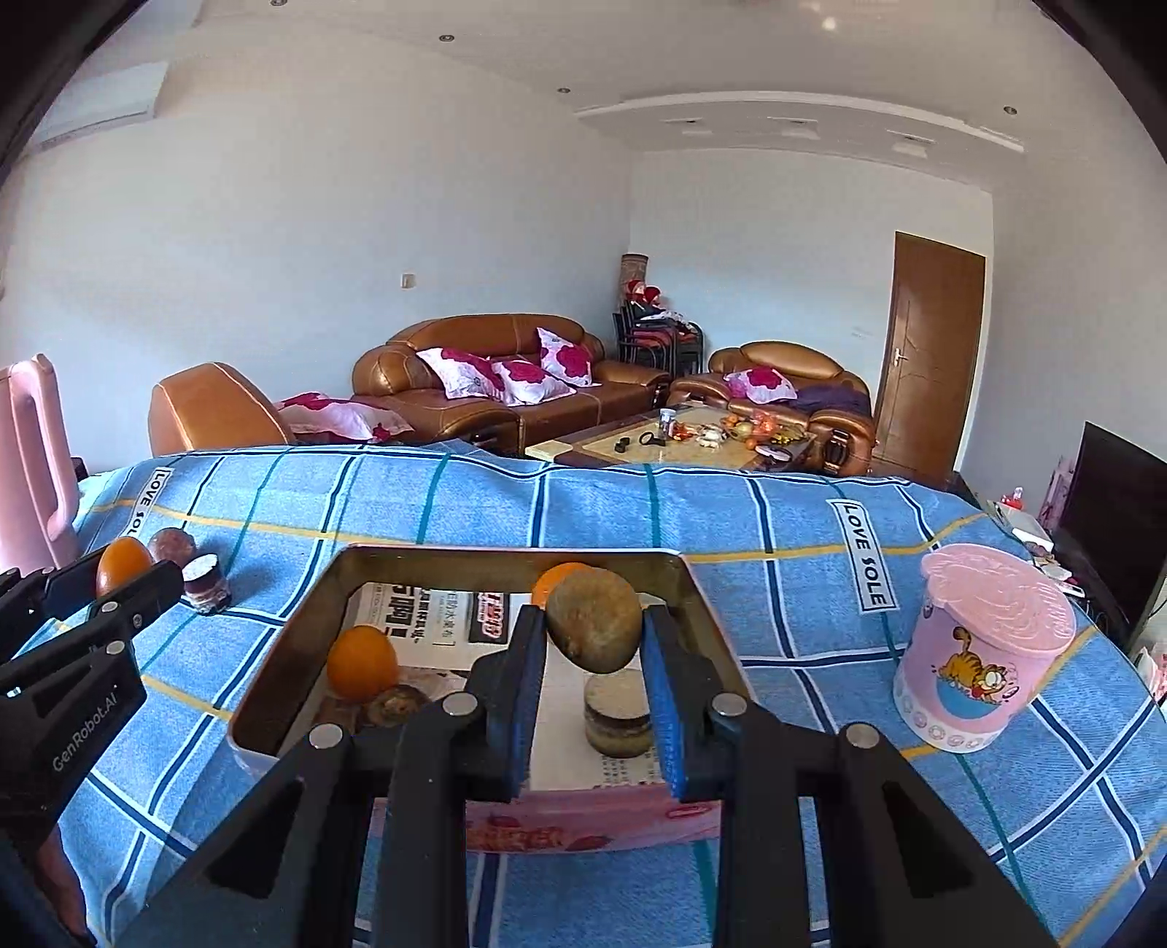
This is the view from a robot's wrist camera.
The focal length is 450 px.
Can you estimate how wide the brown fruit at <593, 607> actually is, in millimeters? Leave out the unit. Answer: 24
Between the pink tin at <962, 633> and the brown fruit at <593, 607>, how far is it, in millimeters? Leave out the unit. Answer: 179
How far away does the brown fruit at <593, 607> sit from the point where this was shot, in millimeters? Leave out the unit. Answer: 112
